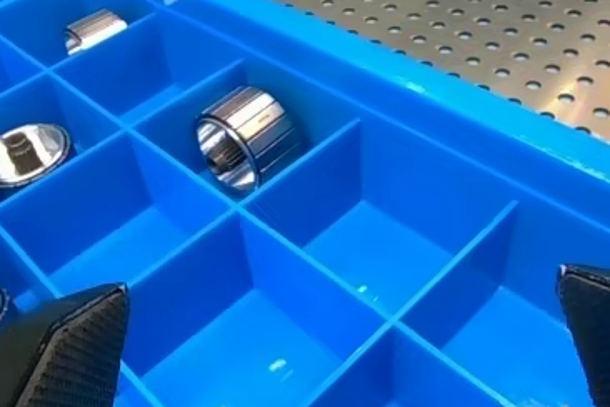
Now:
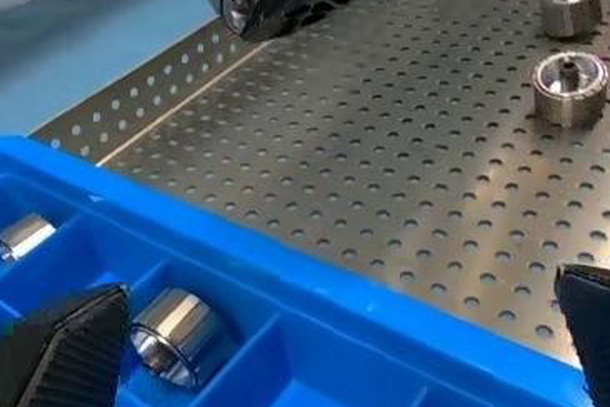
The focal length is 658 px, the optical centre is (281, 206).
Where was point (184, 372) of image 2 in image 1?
[248, 175]
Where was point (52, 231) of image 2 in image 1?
[124, 26]
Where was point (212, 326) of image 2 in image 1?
[285, 128]
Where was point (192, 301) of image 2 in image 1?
[267, 99]
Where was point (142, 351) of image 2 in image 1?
[207, 146]
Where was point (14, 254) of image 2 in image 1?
[83, 44]
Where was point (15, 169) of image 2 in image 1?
out of view
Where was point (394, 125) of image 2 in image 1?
out of view
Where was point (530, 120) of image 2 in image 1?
out of view
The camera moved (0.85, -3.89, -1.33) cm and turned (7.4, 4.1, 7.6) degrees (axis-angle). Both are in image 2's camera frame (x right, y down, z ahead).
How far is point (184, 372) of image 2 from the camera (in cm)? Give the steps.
Same point in image 1: (248, 175)
Lens distortion: small
With the camera's turn undone = (248, 175) rotated by (-7.4, -4.1, -7.6) degrees = (202, 268)
Disparity in y = 268 - 372 = -104 px
Pixels from centre = 268 - 206 = 62 px
Depth = (focal length × move down - pixels from centre × move ahead) / disparity = (658 × (-3.89) - 62 × (-1.33)) / (-104) = (-2559.62 - (-82.46)) / (-104) = -2477.16 / (-104) = 23.8 cm
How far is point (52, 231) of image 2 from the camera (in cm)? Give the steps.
Same point in image 1: (124, 26)
Lens distortion: small
With the camera's turn undone = (124, 26) rotated by (-7.4, -4.1, -7.6) degrees = (61, 137)
Disparity in y = 137 - 231 = -94 px
Pixels from centre = 137 - 206 = -69 px
Depth = (focal length × move down - pixels from centre × move ahead) / disparity = (658 × (-3.89) - (-69) × (-1.33)) / (-94) = (-2559.62 - 91.77) / (-94) = -2651.39 / (-94) = 28.2 cm
